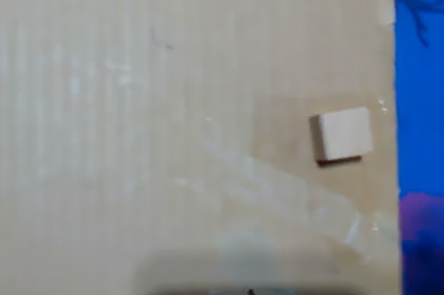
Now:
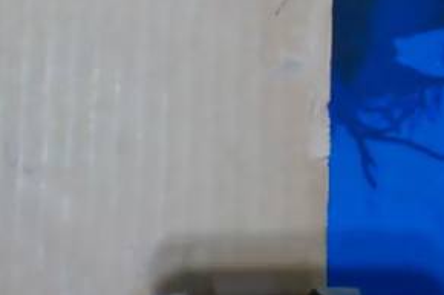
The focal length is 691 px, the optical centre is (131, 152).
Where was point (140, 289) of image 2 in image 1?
[257, 131]
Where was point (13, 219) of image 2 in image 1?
[160, 84]
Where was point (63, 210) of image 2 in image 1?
[197, 75]
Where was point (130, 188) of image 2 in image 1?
[246, 56]
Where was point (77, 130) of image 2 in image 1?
[204, 15]
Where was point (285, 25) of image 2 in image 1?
out of view
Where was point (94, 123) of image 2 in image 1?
[216, 9]
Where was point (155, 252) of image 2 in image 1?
[267, 103]
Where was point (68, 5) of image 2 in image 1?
out of view
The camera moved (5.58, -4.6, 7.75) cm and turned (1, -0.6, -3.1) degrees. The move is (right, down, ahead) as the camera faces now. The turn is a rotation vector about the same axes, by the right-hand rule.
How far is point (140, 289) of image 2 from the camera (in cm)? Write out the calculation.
Same point in image 1: (257, 131)
Lens distortion: small
With the camera's turn undone = (257, 131) rotated by (-1, 0.6, 3.1) degrees = (265, 150)
Disparity in y = 150 - 289 = -139 px
Pixels from centre = 150 - 152 = -2 px
Depth = (focal length * move down - pixels from centre * move ahead) / disparity = (691 * (-4.6) - (-2) * 7.75) / (-139) = (-3178.6 - (-15.5)) / (-139) = -3163.1 / (-139) = 22.8 cm
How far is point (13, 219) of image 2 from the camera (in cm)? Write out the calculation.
Same point in image 1: (160, 84)
Lens distortion: small
With the camera's turn undone = (160, 84) rotated by (-1, 0.6, 3.1) degrees = (171, 98)
Disparity in x = 171 - 13 = 158 px
Pixels from centre = 171 - 131 = 40 px
Depth = (focal length * move right - pixels from centre * move ahead) / disparity = (691 * 5.58 - 40 * 7.75) / 158 = (3855.78 - 310) / 158 = 3545.78 / 158 = 22.4 cm
